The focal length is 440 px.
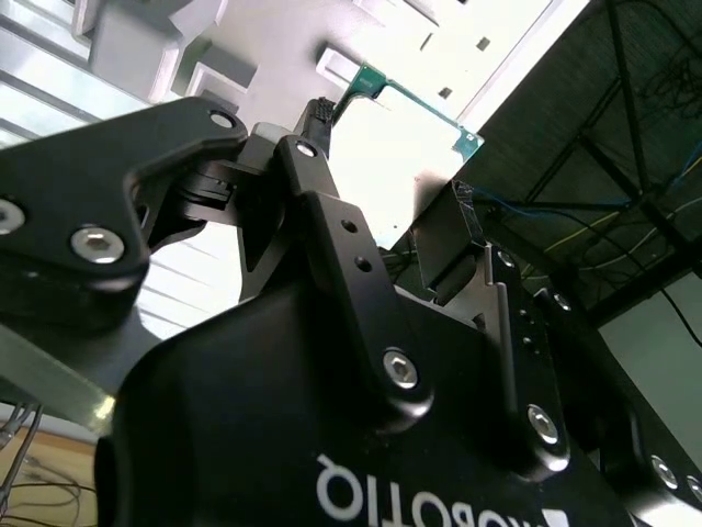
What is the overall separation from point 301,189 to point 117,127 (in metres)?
0.039

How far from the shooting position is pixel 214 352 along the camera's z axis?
0.065 m

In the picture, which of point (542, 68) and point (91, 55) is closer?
point (91, 55)

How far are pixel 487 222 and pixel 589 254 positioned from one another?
0.417 metres

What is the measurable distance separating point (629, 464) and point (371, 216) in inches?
4.23

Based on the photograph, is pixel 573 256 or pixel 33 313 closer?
pixel 33 313

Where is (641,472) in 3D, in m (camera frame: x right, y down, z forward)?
(0.060, 0.043, 0.088)

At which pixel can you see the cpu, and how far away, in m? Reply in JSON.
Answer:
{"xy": [408, 142], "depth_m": 0.149}

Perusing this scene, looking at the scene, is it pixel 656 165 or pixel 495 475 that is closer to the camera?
pixel 495 475

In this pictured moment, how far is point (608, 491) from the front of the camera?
8.5 centimetres

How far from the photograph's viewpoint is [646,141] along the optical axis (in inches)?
47.81

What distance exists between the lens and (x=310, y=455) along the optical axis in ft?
0.199

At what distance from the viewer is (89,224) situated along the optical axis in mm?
65

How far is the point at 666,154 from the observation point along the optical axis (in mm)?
1242

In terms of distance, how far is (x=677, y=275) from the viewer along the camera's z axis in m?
1.118

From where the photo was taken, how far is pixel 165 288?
0.448 m

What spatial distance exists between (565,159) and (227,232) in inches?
45.11

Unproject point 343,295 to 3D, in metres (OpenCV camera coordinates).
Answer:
(-0.001, 0.006, 0.076)
